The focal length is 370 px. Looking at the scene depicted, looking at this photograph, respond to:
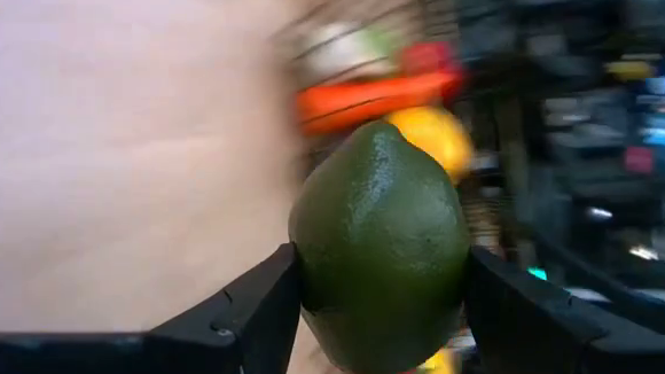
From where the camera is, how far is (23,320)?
0.15 meters

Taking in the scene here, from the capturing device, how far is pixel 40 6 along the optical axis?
6.38 inches

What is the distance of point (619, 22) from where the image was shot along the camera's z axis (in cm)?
35.3

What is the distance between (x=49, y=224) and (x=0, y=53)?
0.07 meters

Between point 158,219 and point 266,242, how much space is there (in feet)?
0.25

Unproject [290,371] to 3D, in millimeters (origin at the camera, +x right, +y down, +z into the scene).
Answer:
(-30, 132, 263)

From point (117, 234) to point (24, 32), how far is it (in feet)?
0.31

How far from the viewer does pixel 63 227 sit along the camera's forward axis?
16.2 centimetres

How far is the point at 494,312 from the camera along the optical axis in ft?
0.25

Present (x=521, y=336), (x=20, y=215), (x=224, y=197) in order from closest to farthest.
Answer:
(x=521, y=336), (x=20, y=215), (x=224, y=197)

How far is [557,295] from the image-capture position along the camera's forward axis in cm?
7.0

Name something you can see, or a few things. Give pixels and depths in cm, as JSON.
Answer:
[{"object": "green avocado", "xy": [381, 244], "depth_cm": 8.4}]

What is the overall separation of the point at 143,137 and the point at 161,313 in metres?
0.09

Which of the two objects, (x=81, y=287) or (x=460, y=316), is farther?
(x=81, y=287)

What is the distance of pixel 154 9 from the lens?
0.663 ft

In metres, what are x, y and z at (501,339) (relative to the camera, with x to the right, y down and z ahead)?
(0.033, 0.030, 0.071)

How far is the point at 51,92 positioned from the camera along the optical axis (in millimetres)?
162
